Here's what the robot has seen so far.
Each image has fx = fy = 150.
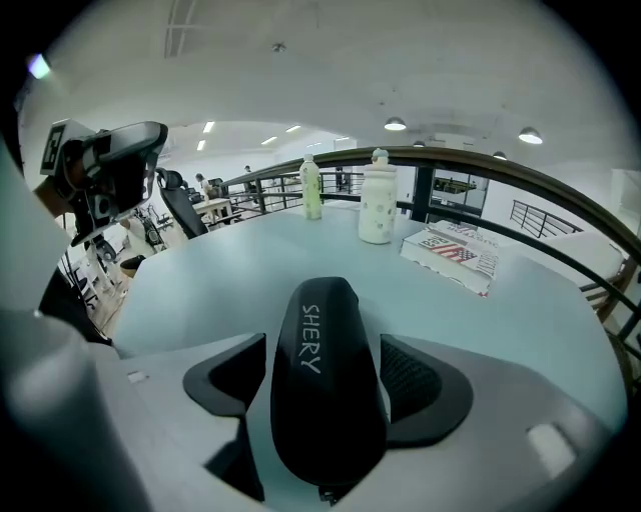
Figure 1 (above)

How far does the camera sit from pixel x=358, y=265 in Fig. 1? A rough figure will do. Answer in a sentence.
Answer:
It's about 274 millimetres away.
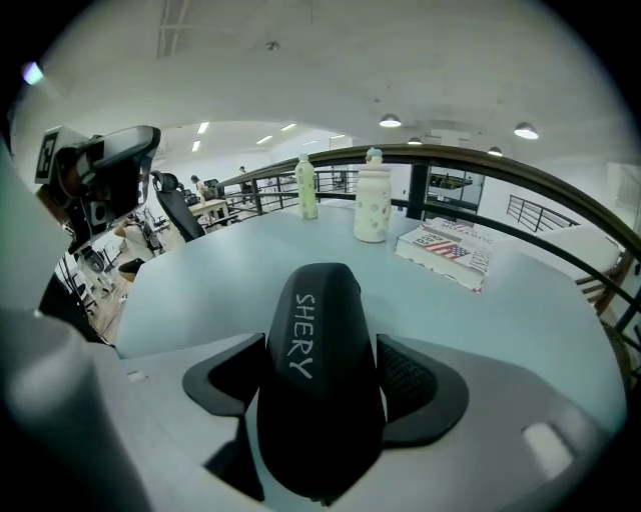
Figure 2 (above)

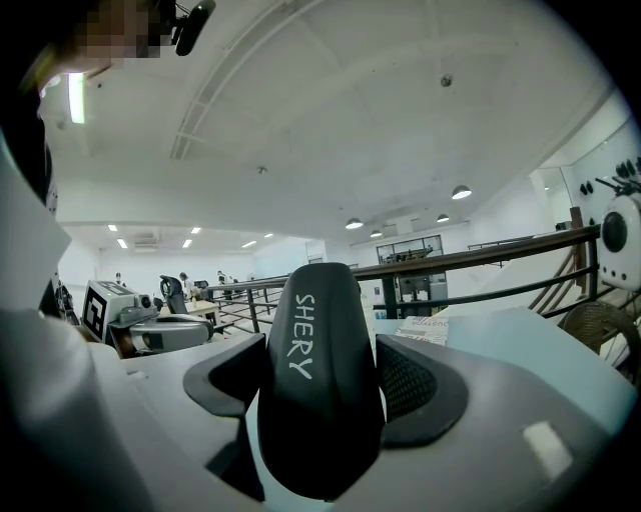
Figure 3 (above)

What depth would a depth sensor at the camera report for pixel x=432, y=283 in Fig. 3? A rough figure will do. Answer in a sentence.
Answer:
Pixel x=432, y=283 in Fig. 3 sits about 7030 millimetres away.
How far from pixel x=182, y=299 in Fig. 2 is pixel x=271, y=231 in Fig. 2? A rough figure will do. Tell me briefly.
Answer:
Roughly 318 millimetres.
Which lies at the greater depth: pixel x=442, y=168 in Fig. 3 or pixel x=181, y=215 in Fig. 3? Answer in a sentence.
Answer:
That would be pixel x=442, y=168 in Fig. 3.
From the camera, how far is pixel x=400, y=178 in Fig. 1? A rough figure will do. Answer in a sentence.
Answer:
Its depth is about 6376 millimetres.
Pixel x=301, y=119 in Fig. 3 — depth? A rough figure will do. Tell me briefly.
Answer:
2076 millimetres, roughly.
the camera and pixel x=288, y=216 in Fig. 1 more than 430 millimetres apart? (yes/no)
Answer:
Yes
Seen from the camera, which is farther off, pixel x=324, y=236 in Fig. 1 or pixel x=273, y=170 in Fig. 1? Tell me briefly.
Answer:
Probably pixel x=273, y=170 in Fig. 1.
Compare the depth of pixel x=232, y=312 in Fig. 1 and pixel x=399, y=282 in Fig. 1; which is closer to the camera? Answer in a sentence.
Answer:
Pixel x=232, y=312 in Fig. 1 is nearer the lens.
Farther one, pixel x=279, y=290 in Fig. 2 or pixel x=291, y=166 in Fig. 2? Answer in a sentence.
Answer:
Pixel x=291, y=166 in Fig. 2 is the farther one.
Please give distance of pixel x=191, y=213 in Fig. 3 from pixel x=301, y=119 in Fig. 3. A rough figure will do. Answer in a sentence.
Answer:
It comes to 2722 millimetres.
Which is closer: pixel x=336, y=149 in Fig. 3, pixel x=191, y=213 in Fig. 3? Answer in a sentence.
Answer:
Pixel x=191, y=213 in Fig. 3 is in front.
